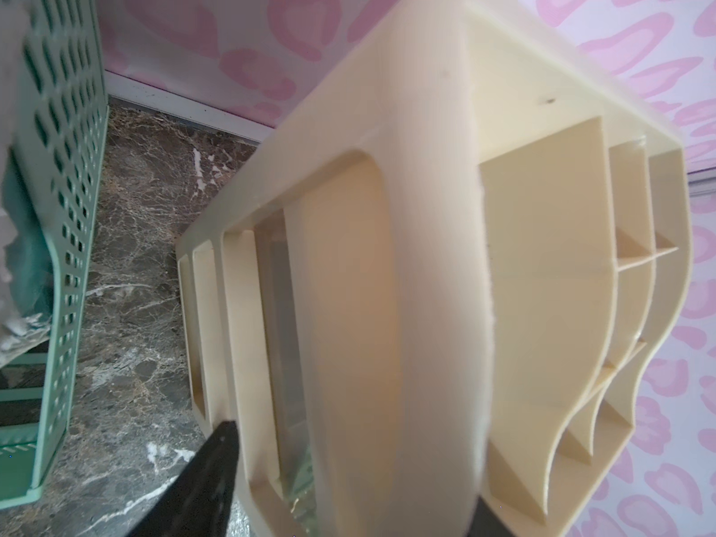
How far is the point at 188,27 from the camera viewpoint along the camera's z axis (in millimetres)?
217

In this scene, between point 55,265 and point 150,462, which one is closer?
point 55,265

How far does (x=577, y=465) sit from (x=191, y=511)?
177 millimetres

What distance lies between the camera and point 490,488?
139 mm

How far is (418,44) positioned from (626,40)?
341mm

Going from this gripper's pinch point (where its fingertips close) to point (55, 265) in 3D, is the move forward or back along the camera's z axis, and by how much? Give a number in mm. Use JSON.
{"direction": "forward", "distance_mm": 40}

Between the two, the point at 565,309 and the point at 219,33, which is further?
the point at 219,33

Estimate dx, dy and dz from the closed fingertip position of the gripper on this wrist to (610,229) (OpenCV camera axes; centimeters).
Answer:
(8.8, -6.1, 0.7)

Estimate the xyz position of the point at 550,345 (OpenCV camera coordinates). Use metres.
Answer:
(0.067, 0.025, 0.115)

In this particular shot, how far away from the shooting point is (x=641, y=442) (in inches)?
23.79

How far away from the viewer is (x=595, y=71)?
0.287ft

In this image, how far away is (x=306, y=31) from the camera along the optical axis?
0.23m

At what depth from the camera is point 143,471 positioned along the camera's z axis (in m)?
0.24

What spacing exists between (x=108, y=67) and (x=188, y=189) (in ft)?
0.37

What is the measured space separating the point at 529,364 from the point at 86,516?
330 mm

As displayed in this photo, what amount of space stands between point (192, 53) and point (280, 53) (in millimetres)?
75

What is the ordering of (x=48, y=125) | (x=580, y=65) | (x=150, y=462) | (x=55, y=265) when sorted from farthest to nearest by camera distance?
1. (x=150, y=462)
2. (x=55, y=265)
3. (x=48, y=125)
4. (x=580, y=65)

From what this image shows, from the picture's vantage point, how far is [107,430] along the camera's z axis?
0.23 metres

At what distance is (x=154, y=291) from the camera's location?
0.827 feet

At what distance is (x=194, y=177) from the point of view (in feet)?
0.92

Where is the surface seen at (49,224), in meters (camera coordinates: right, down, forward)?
(-0.136, -0.018, 0.116)

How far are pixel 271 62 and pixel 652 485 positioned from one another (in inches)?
33.61

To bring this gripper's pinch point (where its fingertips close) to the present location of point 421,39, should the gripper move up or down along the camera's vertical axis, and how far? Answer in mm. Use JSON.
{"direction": "up", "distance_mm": 85}

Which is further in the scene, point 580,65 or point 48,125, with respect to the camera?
point 48,125

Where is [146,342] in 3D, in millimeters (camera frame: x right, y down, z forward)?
(-189, 62, 246)

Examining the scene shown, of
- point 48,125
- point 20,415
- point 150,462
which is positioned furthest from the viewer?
point 150,462

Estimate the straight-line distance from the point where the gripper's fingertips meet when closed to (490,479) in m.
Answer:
0.09
